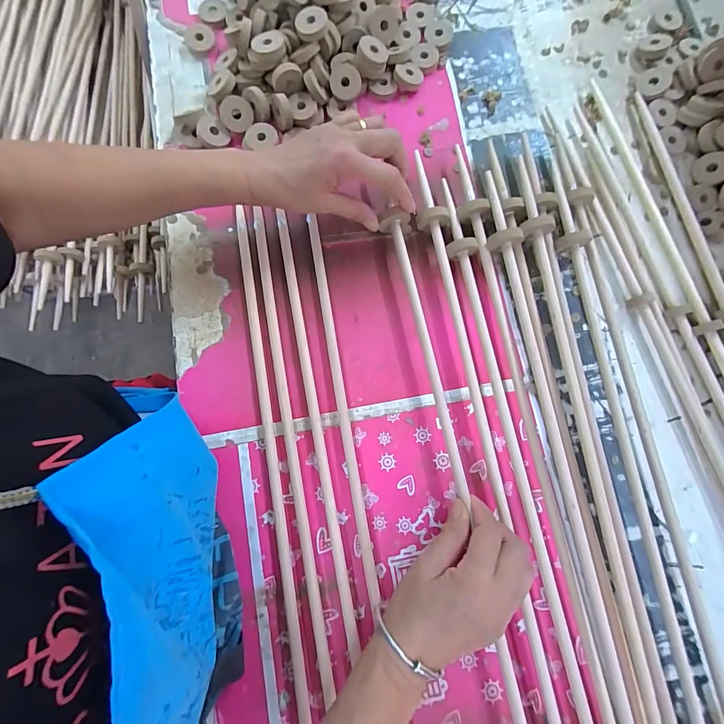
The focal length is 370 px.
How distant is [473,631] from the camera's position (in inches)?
11.19

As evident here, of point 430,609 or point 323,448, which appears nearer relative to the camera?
point 430,609

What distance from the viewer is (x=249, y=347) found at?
39.4 cm

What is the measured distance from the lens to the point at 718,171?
0.387 m

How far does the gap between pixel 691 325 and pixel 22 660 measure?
0.541 meters

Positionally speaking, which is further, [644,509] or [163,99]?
[163,99]

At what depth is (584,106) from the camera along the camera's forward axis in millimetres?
417

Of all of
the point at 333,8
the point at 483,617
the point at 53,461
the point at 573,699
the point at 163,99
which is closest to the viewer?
the point at 53,461

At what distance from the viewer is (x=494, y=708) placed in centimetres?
34.4

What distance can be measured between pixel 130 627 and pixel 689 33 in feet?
2.471

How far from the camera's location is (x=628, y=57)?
0.424 m

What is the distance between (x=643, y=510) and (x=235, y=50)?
656 millimetres

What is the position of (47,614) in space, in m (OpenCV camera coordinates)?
(-0.138, 0.110, 0.175)

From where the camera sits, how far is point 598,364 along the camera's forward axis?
384 mm

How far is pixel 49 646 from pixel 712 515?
1.684ft

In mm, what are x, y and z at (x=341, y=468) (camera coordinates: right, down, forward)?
(-19, 104, 375)

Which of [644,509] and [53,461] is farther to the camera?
[644,509]

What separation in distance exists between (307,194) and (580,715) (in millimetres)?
524

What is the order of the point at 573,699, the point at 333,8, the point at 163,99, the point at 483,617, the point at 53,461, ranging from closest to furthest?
the point at 53,461 < the point at 483,617 < the point at 573,699 < the point at 333,8 < the point at 163,99

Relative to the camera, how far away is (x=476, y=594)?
28.4 cm

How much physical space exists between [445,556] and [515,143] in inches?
17.35

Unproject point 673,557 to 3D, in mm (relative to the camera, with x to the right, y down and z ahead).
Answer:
(298, 185, 359)

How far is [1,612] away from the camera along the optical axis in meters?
0.162
